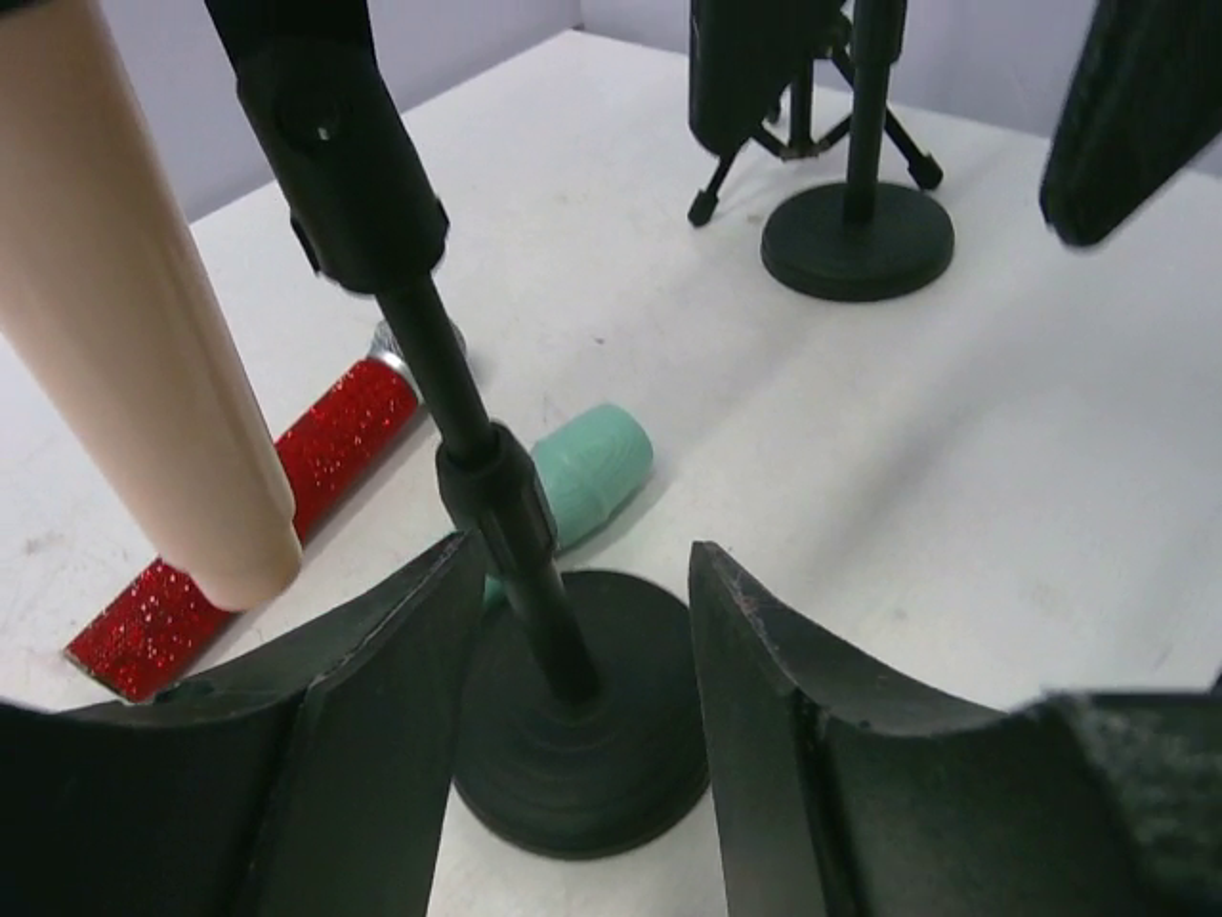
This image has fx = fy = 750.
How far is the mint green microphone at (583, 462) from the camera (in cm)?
32.6
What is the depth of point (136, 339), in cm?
12.1
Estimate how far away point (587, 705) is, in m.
0.27
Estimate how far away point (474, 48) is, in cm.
72.4
